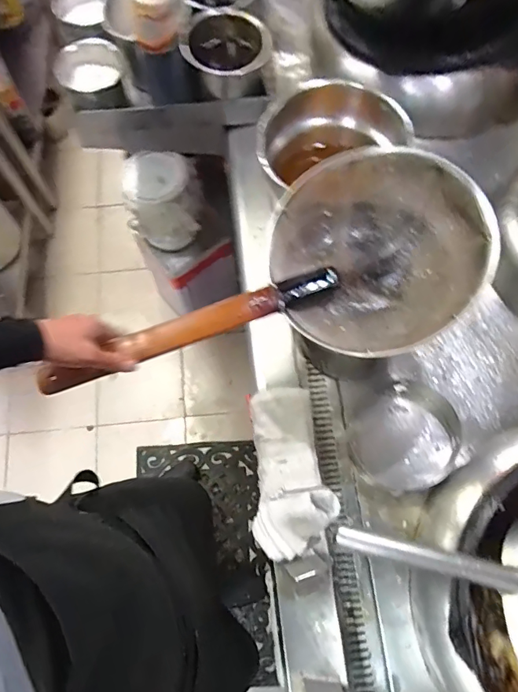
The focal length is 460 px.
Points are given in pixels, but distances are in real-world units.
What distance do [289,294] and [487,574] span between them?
42.4cm

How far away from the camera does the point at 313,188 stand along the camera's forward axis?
0.684 metres

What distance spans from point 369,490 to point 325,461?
8.8 cm

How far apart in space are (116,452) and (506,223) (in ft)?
4.154

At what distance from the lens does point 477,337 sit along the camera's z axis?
0.858m

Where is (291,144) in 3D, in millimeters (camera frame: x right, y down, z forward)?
(55, -340, 857)

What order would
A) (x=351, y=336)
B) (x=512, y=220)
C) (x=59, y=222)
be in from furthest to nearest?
(x=59, y=222)
(x=512, y=220)
(x=351, y=336)

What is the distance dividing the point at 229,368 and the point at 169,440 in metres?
0.319

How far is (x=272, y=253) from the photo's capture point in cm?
65.9

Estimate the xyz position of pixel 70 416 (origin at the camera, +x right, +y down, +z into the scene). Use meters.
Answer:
(-0.665, 0.265, 1.580)

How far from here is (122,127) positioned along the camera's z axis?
959 mm

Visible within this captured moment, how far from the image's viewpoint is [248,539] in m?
1.368

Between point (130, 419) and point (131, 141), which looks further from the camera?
point (130, 419)

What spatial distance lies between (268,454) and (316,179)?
0.411 meters

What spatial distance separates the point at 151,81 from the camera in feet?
3.231

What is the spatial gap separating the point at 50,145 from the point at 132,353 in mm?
1576

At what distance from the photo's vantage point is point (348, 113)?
800 millimetres

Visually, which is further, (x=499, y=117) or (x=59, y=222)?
(x=59, y=222)

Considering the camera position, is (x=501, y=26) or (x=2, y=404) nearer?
(x=501, y=26)

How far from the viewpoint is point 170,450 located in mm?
1489

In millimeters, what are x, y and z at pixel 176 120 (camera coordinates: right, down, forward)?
(-160, -417, 940)

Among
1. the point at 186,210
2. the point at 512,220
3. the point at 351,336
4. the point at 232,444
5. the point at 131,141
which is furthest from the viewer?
the point at 232,444

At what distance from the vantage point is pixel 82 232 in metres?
1.867
